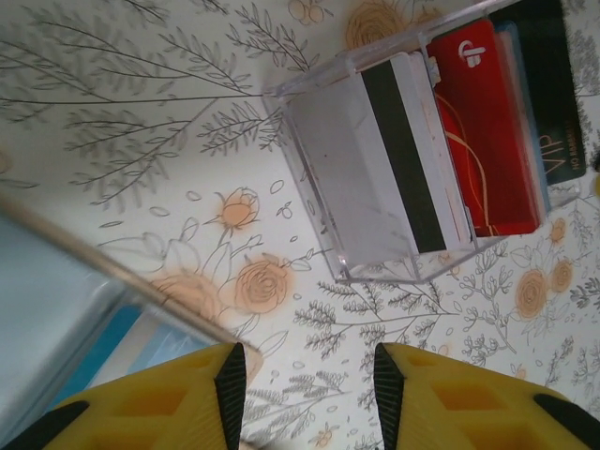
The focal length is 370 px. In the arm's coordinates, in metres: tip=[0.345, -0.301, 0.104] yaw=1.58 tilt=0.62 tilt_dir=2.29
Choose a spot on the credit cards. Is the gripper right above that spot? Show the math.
Credit cards: pixel (487, 141)
Spot straight below the gripper: (221, 291)
Offset right in the picture ~ 0.097 m
Offset up in the picture ~ 0.064 m
Picture right, in the arm's axes = (cos(yaw), sin(yaw)) = (cos(1.58), sin(1.58)) = (-0.009, 1.000)
Picture up, in the arm's axes = (-sin(yaw), cos(yaw)) = (-1.000, -0.009)
Move = offset right * picture right + offset up * picture up = 0.097 * (-0.009, 1.000) + 0.064 * (-1.000, -0.009) = (-0.065, 0.096) m
Goal = tip + move = (0.345, -0.301) + (-0.065, 0.096) = (0.280, -0.205) m
Length of the move = sqrt((-0.065)**2 + 0.096**2) = 0.116 m
Lined up (within 0.02 m)? 0.116 >= 0.02, so no
